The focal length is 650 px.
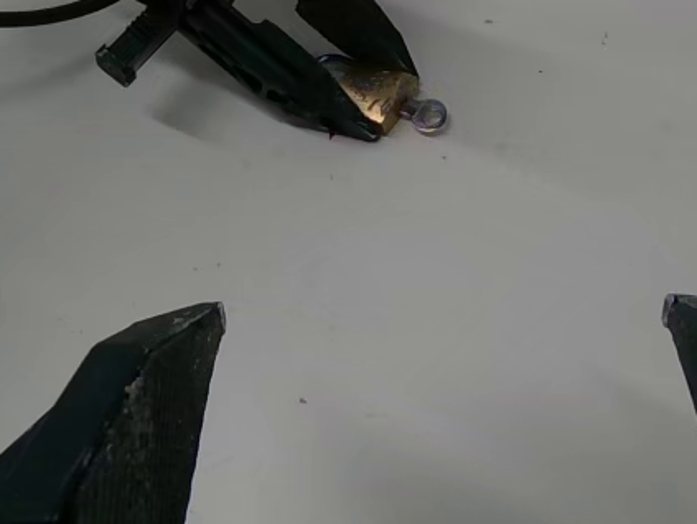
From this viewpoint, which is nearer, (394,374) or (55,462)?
(55,462)

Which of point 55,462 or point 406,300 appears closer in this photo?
point 55,462

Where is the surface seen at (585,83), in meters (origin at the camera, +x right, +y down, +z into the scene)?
(0.083, -0.063, 0.225)

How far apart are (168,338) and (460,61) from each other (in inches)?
7.35

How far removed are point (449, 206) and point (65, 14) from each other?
0.179m

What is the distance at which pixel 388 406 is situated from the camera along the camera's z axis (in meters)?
0.166

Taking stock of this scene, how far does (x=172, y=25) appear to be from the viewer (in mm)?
215

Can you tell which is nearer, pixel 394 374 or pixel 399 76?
pixel 394 374

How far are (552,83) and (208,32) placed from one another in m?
0.119

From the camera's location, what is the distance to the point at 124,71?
214mm

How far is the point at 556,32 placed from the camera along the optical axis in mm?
237

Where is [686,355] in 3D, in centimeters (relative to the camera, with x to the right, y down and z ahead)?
(5.1, 1.4, 9.5)

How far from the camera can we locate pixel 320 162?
0.225 meters

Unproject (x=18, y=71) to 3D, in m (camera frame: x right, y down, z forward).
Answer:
(-0.130, -0.075, 0.261)

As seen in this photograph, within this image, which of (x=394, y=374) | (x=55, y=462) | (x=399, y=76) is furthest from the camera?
(x=399, y=76)

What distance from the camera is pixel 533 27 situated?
0.240m

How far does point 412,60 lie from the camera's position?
0.792 feet

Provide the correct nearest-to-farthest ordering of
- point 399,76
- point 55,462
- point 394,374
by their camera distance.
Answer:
point 55,462 → point 394,374 → point 399,76

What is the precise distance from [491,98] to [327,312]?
98 millimetres

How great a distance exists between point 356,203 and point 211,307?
119 millimetres

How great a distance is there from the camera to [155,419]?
76 millimetres

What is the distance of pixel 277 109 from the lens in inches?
9.36
